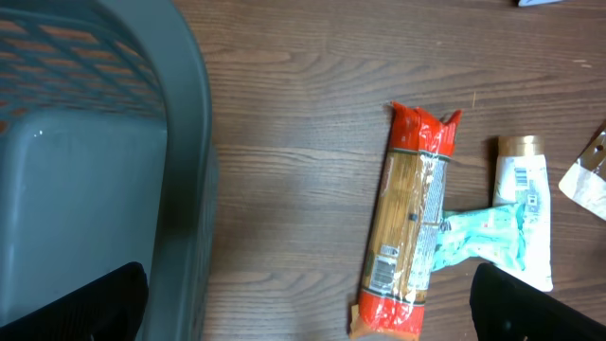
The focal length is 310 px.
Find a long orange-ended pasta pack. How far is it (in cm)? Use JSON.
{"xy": [388, 313], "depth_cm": 37.8}
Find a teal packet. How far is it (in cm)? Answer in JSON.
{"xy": [483, 232], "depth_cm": 38.7}
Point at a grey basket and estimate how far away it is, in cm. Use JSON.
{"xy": [110, 167], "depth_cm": 35.7}
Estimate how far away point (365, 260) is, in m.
0.41
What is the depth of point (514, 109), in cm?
42.3
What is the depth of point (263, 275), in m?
0.40
